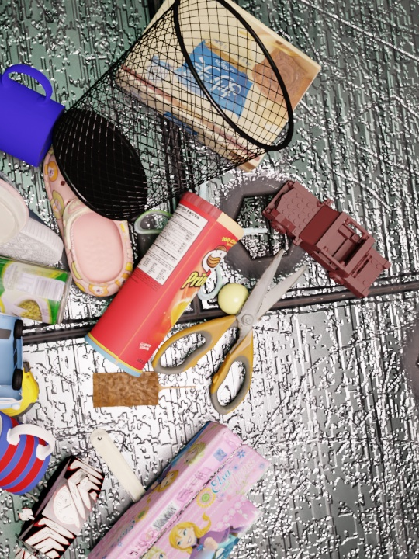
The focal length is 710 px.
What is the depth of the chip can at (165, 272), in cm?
84.8
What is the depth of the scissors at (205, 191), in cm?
90.2
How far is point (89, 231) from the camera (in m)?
0.81
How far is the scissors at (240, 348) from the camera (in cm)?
87.7
